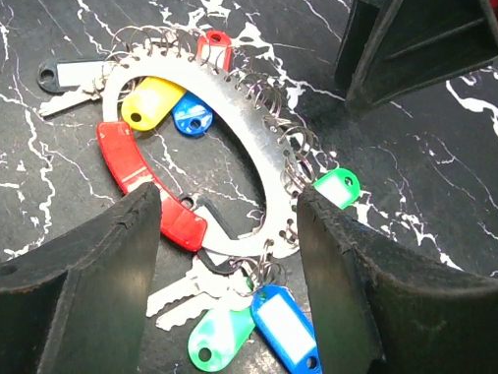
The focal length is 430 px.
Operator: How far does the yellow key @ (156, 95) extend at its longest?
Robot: End to end, the yellow key @ (156, 95) spans about 3.3 centimeters.
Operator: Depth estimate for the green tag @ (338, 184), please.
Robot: The green tag @ (338, 184) is at a depth of 25.2 centimeters.
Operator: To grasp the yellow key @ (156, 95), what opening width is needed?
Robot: The span of the yellow key @ (156, 95) from edge to edge is 2.2 centimeters.
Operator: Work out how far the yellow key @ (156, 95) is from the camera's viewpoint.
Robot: The yellow key @ (156, 95) lies at roughly 23.7 centimeters from the camera.
